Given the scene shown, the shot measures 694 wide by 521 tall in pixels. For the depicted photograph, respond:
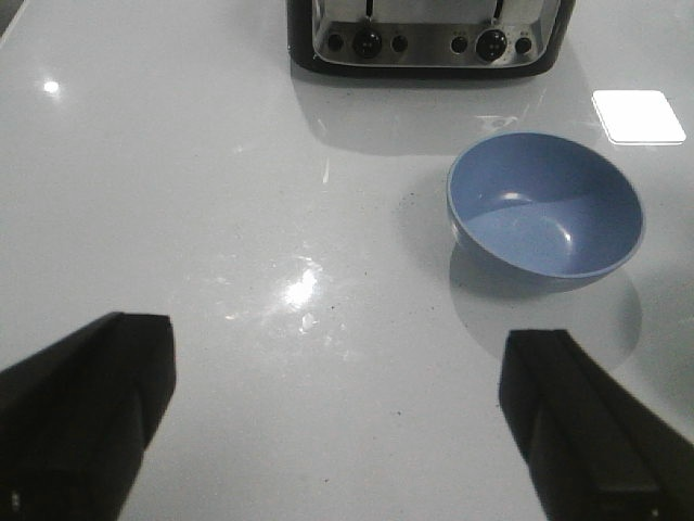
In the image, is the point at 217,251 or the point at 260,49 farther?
the point at 260,49

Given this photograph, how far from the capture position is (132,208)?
43.0 cm

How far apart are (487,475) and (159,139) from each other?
0.377m

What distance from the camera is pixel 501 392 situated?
0.109 m

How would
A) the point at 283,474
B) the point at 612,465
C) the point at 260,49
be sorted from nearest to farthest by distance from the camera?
the point at 612,465, the point at 283,474, the point at 260,49

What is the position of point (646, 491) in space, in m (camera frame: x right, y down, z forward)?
(0.038, 0.033, 0.069)

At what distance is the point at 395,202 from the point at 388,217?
0.057ft

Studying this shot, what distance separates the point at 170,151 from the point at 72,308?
0.162m

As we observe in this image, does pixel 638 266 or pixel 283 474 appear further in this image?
pixel 638 266

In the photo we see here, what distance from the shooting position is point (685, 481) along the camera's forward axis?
0.229 feet

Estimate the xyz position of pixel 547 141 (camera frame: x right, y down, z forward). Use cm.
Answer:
(15.4, -7.3, 41.3)

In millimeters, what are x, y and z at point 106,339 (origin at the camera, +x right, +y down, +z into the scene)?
(-43, 18, 96)

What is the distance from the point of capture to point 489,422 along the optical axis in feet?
1.086

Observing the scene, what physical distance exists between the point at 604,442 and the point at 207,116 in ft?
1.562

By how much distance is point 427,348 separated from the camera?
1.181 feet

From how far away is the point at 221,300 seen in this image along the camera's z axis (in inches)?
14.95

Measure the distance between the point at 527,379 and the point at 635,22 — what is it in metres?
0.656

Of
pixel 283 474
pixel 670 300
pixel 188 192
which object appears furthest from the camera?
pixel 188 192

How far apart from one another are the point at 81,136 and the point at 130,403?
46.0 centimetres

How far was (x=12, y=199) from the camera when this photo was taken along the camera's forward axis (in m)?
0.433

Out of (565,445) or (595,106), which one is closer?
(565,445)

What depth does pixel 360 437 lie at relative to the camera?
1.062ft

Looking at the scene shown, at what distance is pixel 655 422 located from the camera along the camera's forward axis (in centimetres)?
8.0
